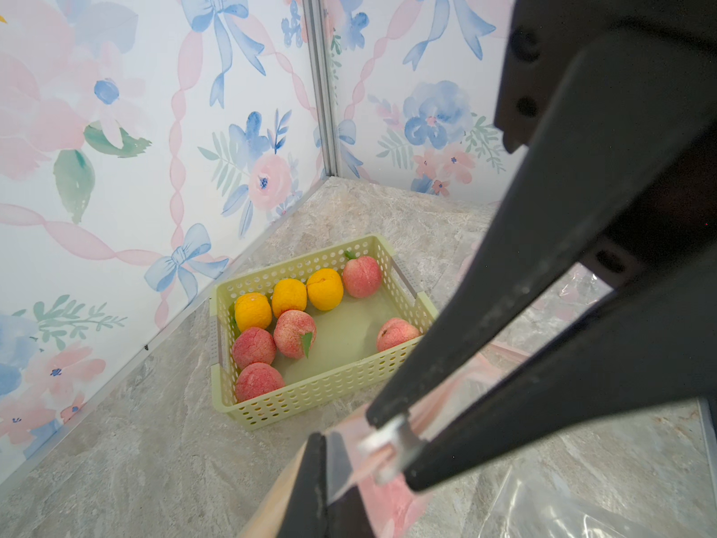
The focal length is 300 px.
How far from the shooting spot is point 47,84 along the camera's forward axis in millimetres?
324

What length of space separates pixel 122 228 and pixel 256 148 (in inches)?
12.25

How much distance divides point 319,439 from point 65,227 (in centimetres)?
48.6

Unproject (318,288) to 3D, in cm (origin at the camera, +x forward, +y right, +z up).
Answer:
(48.6, -6.8, -3.1)

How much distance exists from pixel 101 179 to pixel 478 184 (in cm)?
74.3

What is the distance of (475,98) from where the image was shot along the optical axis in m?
0.66

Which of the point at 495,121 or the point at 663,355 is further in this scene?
the point at 495,121

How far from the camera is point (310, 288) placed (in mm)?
492

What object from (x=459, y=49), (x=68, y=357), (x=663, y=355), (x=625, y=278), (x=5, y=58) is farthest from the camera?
(x=459, y=49)

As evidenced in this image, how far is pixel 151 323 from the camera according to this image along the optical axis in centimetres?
50.4

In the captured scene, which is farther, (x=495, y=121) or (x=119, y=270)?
(x=119, y=270)

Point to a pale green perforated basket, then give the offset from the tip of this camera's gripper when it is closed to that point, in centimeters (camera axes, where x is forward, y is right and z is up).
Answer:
(312,395), offset (28.4, -5.0, -10.0)

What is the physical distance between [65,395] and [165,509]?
0.797 ft

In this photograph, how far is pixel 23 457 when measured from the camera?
36.6 cm

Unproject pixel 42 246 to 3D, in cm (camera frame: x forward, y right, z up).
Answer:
(34.9, -41.1, 2.8)

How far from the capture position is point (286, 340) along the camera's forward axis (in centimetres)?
41.9

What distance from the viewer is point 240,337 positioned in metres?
0.41

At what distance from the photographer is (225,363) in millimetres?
383
